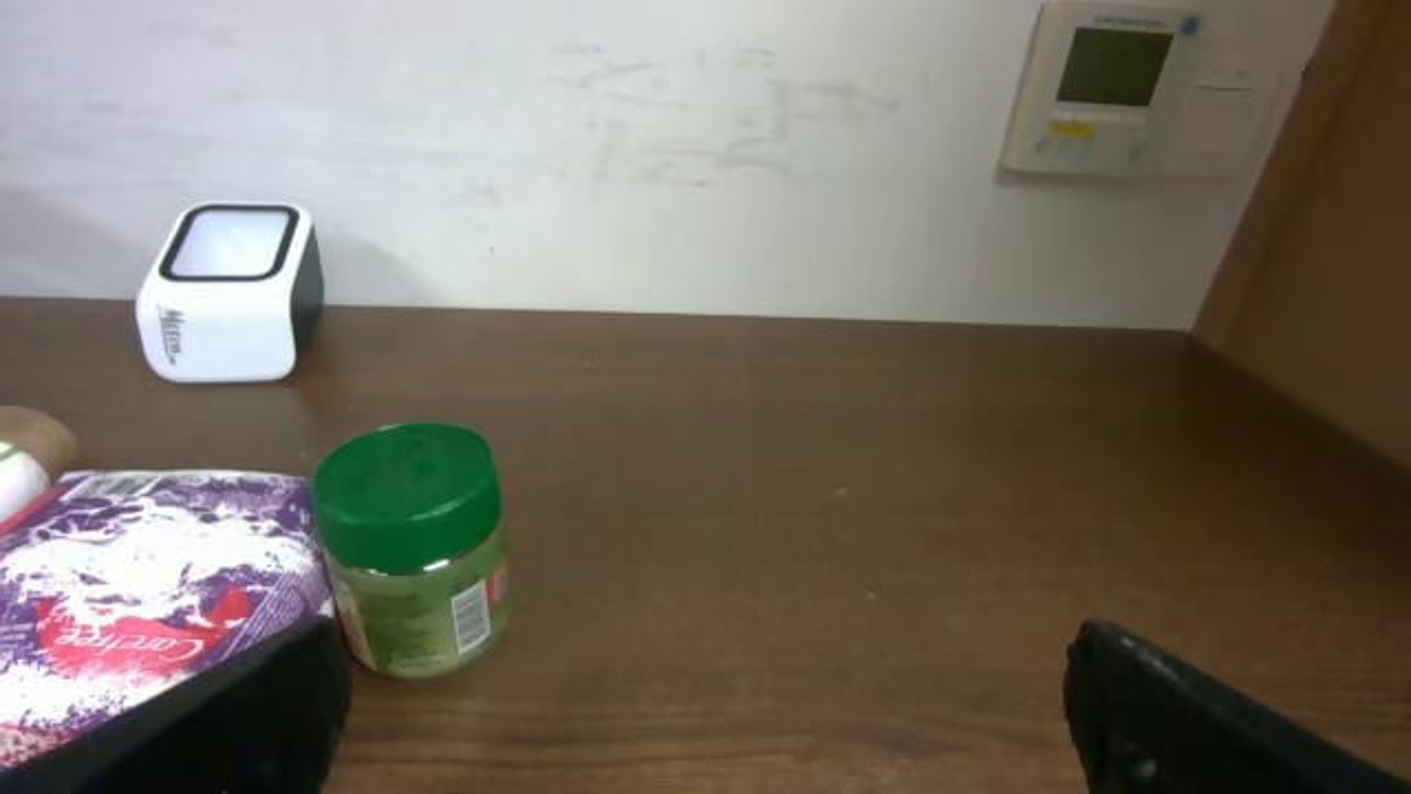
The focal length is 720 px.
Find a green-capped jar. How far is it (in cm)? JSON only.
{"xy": [404, 484], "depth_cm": 26.4}
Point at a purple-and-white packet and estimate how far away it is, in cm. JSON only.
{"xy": [159, 561], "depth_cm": 24.9}
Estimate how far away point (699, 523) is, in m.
0.386
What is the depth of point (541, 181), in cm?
57.4
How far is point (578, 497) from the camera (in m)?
0.398
